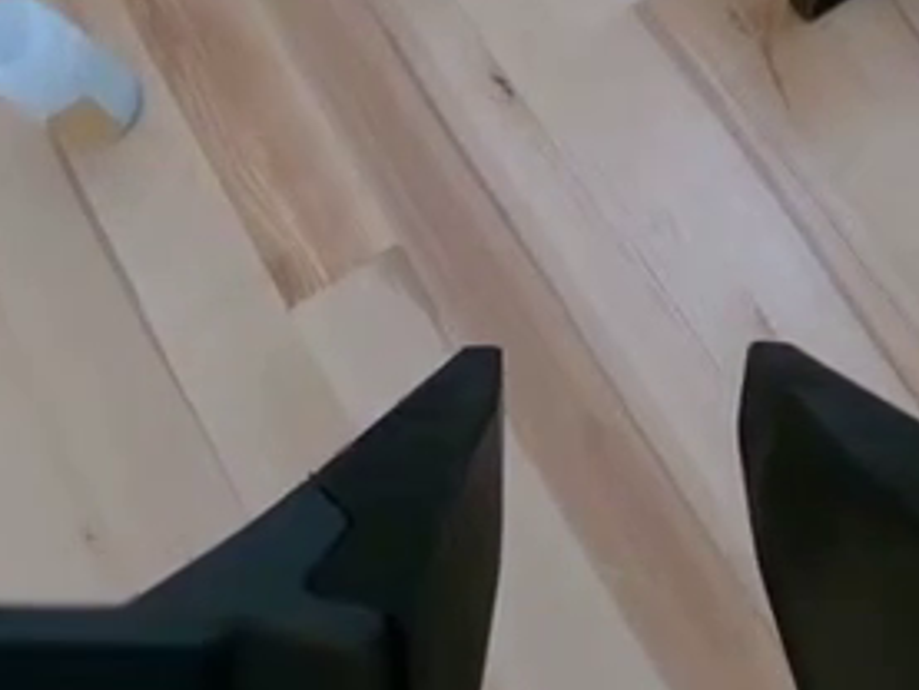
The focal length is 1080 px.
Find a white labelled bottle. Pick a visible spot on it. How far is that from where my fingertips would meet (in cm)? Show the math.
Where the fingertips would meet: at (629, 394), depth ~ 10.9 cm
White labelled bottle: at (34, 58), depth ~ 33.5 cm
Ahead = object depth - fingertip depth = 33.5 - 10.9 = 22.6 cm
Right of the fingertips ~ -16.4 cm
Down from the fingertips ~ -6.6 cm
Distance = sqrt(ahead**2 + right**2 + down**2) = sqrt(22.6**2 + (-16.4)**2 + (-6.6)**2) = 28.7 cm
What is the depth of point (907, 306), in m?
0.340
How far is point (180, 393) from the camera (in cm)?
36.1
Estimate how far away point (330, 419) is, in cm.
35.3
